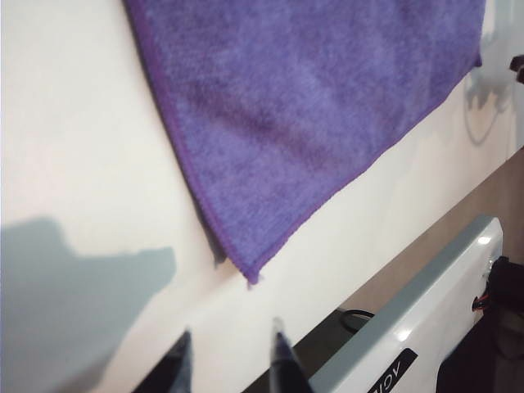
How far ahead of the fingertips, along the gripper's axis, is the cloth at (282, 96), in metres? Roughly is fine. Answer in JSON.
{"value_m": 0.09}
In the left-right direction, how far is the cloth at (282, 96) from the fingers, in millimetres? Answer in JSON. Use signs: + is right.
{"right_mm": 14}
